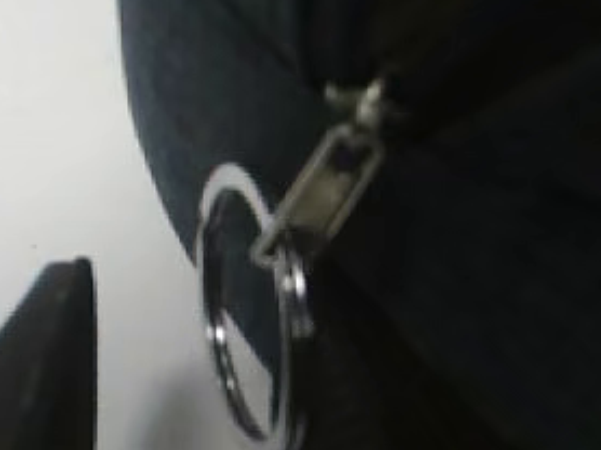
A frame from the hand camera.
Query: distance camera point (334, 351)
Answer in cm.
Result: about 9.7cm
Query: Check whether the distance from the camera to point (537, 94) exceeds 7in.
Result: no
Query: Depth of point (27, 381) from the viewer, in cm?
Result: about 8.9cm
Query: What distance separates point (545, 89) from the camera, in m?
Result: about 0.069m
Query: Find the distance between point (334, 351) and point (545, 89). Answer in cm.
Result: about 3.6cm
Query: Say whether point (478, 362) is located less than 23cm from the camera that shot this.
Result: yes
